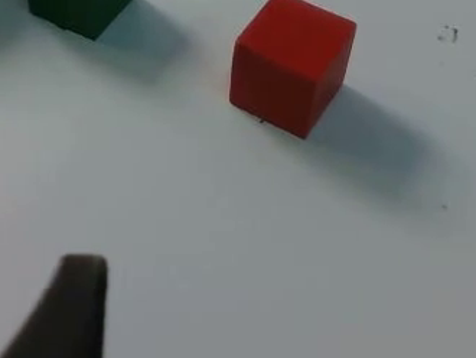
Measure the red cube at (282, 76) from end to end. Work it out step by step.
Real span ~ 6.8 cm
Endpoints: (264, 120), (313, 6)
Apparent span = sqrt((313 - 264)**2 + (120 - 6)**2) = 124 px
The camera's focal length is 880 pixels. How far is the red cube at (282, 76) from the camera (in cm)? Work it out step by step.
Depth = focal length * real span / apparent span = 880 * 6.8 / 124 = 48.3 cm
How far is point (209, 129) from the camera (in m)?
0.489
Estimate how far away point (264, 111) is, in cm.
48.6
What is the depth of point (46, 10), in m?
0.540
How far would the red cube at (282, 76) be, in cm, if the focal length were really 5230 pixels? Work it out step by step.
Depth = focal length * real span / apparent span = 5230 * 6.8 / 124 = 286.8 cm
